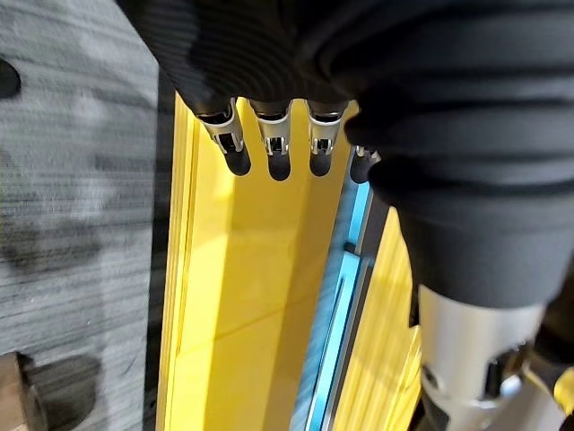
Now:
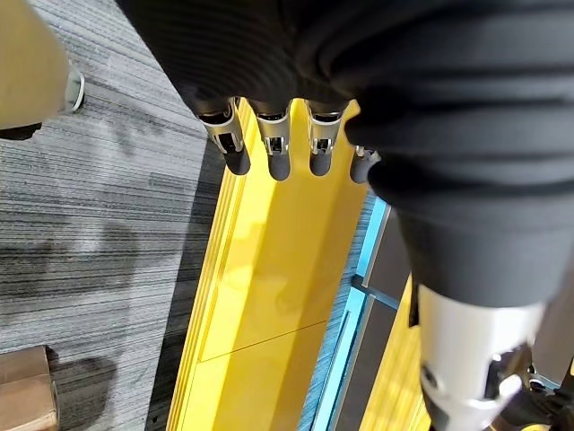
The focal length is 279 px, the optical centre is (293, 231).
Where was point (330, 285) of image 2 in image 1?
[318, 257]
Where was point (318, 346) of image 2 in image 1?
[311, 318]
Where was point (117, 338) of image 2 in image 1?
[95, 335]
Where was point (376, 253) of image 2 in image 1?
[367, 217]
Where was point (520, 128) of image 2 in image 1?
on the gripper
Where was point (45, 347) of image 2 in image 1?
[16, 353]
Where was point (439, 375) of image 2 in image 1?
on the gripper
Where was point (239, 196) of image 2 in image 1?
[193, 173]
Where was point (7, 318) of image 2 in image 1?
out of view
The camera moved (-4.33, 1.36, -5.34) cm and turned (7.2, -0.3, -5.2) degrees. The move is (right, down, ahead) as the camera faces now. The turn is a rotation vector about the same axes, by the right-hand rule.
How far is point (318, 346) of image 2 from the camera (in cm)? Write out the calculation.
In image 1: (311, 318)
Lens distortion: small
With the camera's turn undone = (311, 318) rotated by (-7.2, 0.3, 5.2) degrees = (303, 360)
Disparity in x = 303 - 318 = -15 px
Pixels from centre = 303 - 293 = 10 px
Depth = (focal length · move right - pixels from centre · move ahead) / disparity = (279 · (-4.33) - 10 · (-5.34)) / (-15) = (-1208.07 - (-53.4)) / (-15) = -1154.67 / (-15) = 77.0 cm
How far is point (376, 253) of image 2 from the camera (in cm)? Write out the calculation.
In image 1: (367, 217)
Lens distortion: small
With the camera's turn undone = (367, 217) rotated by (-7.2, 0.3, 5.2) degrees = (368, 259)
Disparity in x = 368 - 376 = -8 px, too small to triangulate
Depth ≈ 105.5 cm
